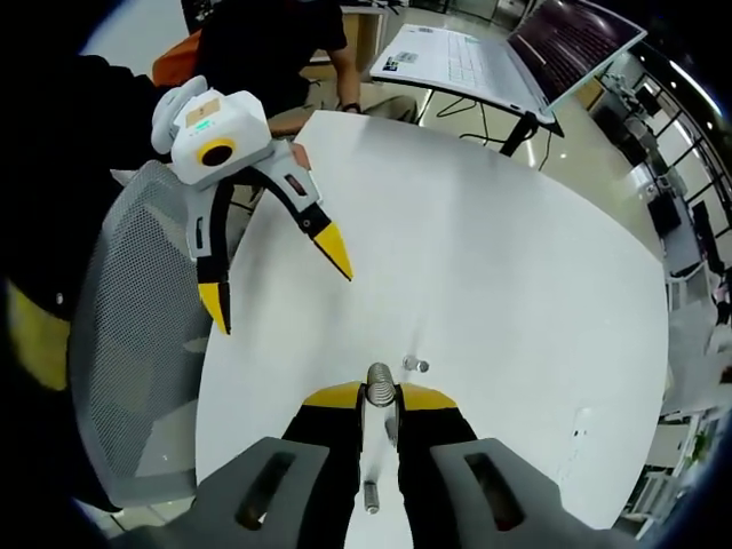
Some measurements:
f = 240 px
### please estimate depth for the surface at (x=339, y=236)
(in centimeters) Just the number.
19.9

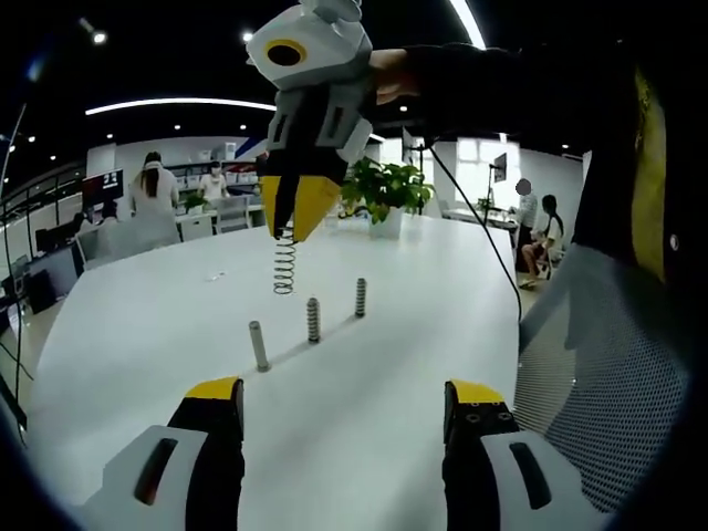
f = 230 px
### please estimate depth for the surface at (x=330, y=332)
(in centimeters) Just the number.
30.5

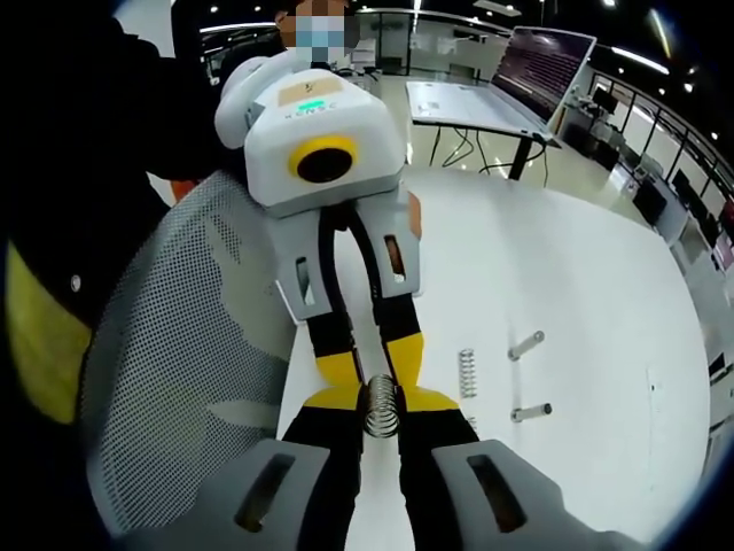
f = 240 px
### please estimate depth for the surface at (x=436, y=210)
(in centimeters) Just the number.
38.2

